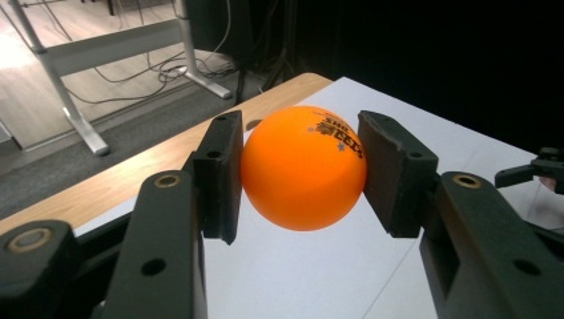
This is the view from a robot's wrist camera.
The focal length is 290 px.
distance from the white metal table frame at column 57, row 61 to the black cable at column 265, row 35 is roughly one hundred eleven centimetres
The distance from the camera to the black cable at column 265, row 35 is one hundred seventy-eight centimetres.
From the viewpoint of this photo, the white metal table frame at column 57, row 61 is one hundred forty-two centimetres away.
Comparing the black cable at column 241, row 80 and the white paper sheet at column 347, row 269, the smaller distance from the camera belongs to the white paper sheet.
